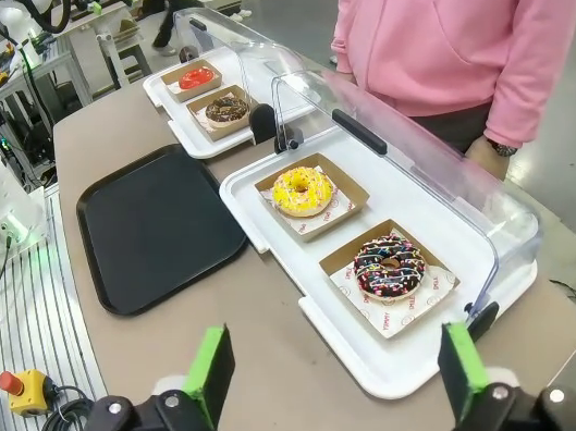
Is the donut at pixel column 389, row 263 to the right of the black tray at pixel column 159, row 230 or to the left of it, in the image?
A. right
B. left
A
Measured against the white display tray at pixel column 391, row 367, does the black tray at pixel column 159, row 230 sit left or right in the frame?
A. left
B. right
A
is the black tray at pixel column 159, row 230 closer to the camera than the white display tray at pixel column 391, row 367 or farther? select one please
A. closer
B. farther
B
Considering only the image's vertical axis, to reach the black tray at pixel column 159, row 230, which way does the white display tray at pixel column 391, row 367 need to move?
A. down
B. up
B
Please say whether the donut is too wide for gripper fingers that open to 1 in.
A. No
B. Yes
B
